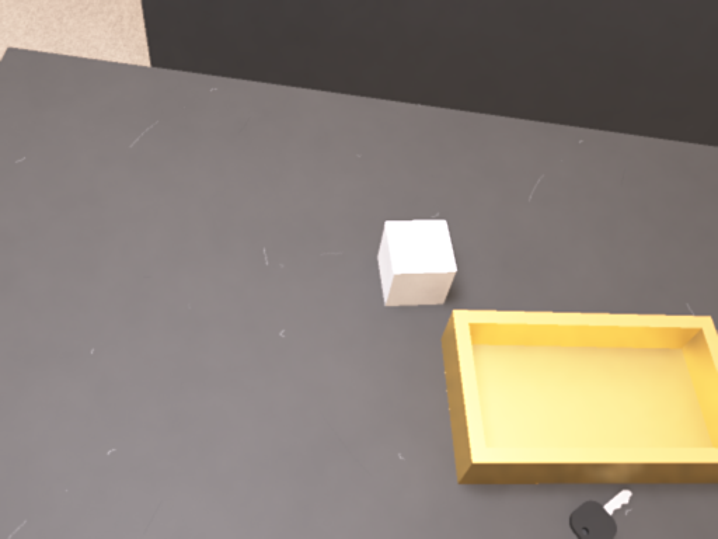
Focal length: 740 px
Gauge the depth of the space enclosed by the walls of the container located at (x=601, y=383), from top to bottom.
approx. 26 mm
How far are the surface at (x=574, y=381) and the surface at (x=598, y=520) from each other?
approx. 81 mm
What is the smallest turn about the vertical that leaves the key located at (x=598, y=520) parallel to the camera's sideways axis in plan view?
approx. 36°
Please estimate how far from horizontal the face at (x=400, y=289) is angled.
approx. 90°
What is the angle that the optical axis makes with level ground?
approx. 55°
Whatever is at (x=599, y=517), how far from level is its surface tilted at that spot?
approx. 0°
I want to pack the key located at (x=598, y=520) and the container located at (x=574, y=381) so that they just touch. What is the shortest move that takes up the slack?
approx. 5 mm
